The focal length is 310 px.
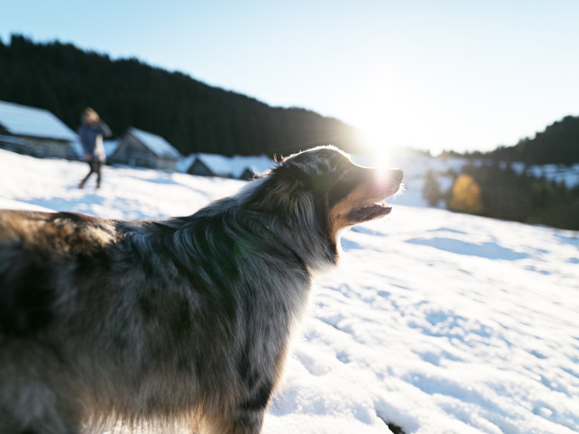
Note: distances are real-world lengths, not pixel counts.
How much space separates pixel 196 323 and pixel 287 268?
30.2 inches

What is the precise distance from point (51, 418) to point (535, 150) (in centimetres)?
7664

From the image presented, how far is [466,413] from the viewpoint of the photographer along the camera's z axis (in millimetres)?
2694

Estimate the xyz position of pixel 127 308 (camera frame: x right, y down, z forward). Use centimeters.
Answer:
(-64, 36, 122)

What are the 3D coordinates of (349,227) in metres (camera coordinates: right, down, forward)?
(0.52, 0.09, 2.75)

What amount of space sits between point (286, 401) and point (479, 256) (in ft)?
32.7

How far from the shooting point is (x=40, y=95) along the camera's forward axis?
4555cm

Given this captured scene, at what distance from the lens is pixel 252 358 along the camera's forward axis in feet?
5.64

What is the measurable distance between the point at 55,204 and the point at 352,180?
6735mm

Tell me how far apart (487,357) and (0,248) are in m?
4.61

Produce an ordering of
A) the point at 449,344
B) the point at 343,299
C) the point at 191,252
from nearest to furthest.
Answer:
the point at 191,252
the point at 449,344
the point at 343,299

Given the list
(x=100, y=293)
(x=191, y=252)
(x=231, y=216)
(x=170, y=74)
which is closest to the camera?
(x=100, y=293)

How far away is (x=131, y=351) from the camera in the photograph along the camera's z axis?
1.22 m

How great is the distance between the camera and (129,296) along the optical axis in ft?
4.05

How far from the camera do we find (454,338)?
409 centimetres

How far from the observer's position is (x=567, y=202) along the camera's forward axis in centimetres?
3524

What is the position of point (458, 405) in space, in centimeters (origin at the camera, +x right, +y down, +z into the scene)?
(147, 165, 277)

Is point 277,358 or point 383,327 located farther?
point 383,327

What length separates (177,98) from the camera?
68915mm

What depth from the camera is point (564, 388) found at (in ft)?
11.5

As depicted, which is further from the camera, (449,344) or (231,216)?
(449,344)

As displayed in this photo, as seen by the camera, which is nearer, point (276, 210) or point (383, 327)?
point (276, 210)

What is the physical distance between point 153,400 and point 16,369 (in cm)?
57
